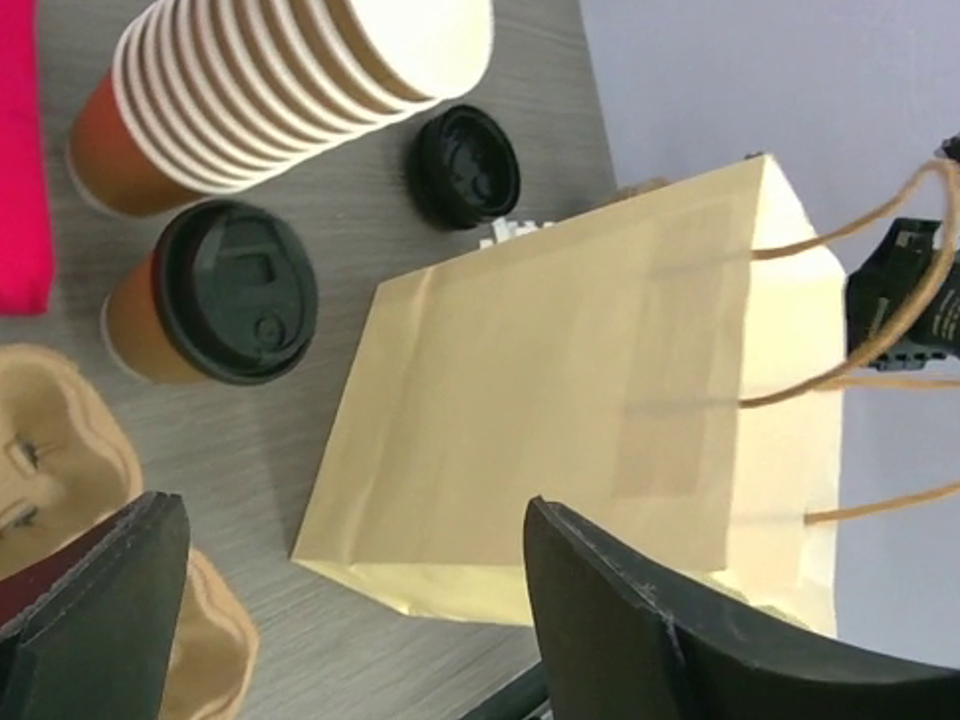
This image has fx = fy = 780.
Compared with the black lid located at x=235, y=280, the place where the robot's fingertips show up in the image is lower.
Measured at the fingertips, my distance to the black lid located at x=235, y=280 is 22.7 cm.
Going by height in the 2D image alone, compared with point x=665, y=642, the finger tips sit higher.
